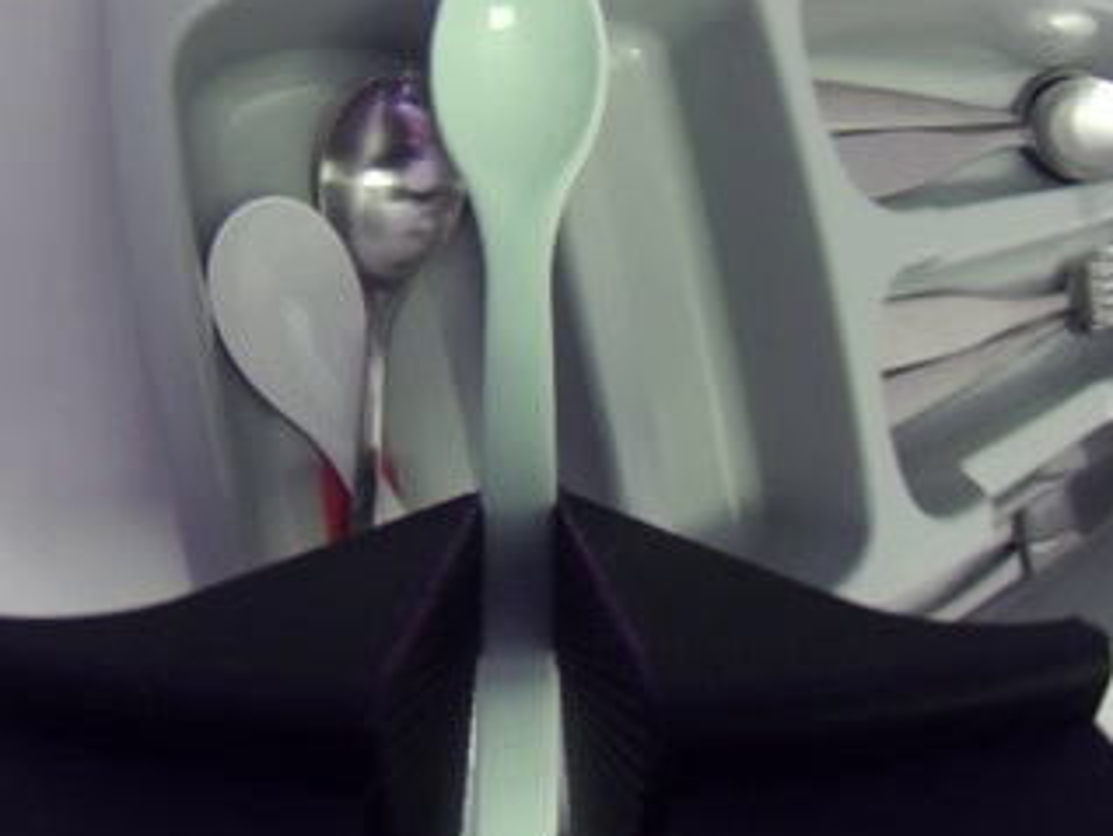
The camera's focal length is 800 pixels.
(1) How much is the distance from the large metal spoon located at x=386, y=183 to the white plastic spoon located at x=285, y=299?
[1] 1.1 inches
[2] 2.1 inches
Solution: 1
